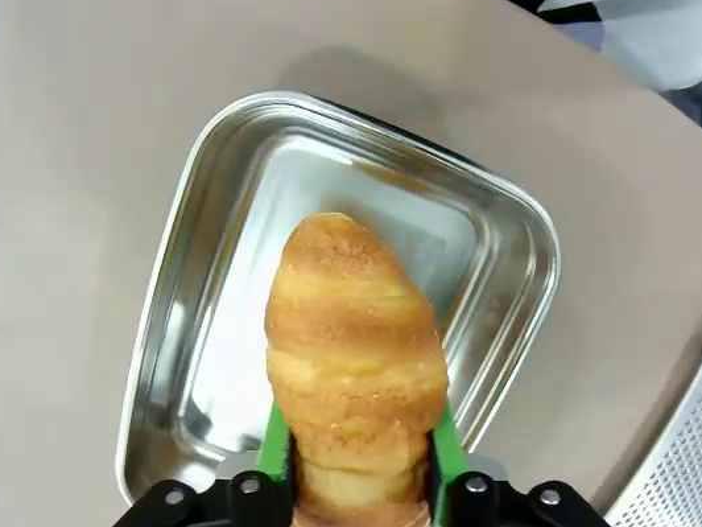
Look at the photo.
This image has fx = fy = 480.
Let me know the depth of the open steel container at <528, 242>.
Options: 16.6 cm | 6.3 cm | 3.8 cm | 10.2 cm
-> 16.6 cm
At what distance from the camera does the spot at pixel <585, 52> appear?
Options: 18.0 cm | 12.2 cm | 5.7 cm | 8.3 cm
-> 18.0 cm
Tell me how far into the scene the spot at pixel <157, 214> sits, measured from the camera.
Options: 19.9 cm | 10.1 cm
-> 19.9 cm
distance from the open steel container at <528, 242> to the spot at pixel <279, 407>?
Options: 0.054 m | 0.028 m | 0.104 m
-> 0.104 m
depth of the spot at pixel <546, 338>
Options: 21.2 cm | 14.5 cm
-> 21.2 cm
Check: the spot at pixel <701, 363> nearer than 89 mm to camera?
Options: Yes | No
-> No
